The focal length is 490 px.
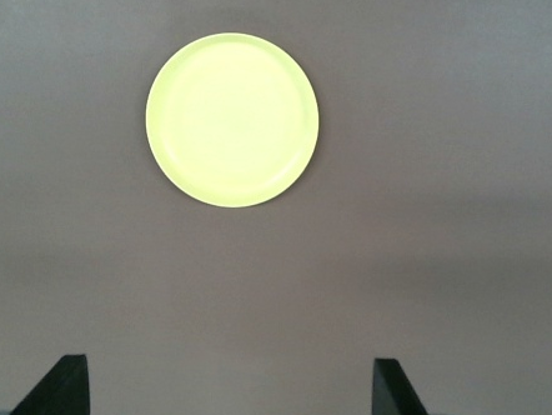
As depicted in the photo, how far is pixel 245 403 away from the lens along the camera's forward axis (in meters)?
0.613

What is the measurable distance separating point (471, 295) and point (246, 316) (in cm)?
26.8

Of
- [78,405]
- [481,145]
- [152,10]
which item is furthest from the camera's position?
[481,145]

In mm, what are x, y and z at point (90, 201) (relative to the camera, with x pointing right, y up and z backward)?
(-212, 7, -548)

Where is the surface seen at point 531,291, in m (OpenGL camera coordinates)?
(0.302, -0.099, -0.575)

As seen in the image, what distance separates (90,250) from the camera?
1.846 feet

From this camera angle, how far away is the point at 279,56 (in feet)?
1.629

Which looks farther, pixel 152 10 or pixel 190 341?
pixel 190 341

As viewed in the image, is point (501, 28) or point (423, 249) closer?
point (501, 28)

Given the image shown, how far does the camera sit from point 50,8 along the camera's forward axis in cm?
49.6

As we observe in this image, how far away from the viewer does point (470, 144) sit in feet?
1.745

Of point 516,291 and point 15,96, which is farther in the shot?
point 516,291

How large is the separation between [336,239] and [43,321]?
14.54 inches

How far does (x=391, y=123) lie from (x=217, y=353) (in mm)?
342

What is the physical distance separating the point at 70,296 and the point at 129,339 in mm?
87

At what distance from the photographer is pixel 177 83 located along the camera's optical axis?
0.506 meters

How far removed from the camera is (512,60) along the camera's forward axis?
0.510 m

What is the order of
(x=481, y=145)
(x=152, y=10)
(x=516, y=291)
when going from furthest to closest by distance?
(x=516, y=291), (x=481, y=145), (x=152, y=10)

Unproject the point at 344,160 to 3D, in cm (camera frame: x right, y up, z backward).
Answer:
(7.5, 5.2, -53.7)

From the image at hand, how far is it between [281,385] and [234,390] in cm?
6.0

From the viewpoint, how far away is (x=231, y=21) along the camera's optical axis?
500 mm

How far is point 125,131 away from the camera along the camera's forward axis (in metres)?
0.529

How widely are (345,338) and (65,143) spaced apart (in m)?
0.397
